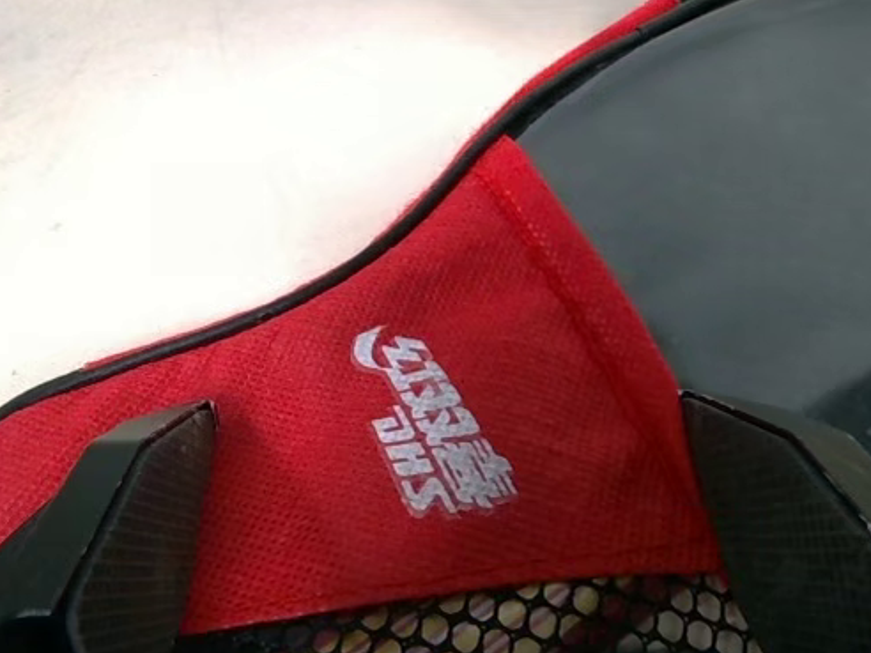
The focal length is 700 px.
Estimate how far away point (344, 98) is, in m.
0.153
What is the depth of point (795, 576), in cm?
7.4
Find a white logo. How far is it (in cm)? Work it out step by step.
Position in the image: (441, 462)
Edges: (395, 336), (467, 509)
Size in pixels = √((467 - 395)² + (509 - 336)²) = 187 px
Actual size ≈ 2.9 cm
Depth = focal length · actual size / size in pixels = 700 · 2.9 / 187 = 10.9 cm
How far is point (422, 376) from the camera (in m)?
0.105
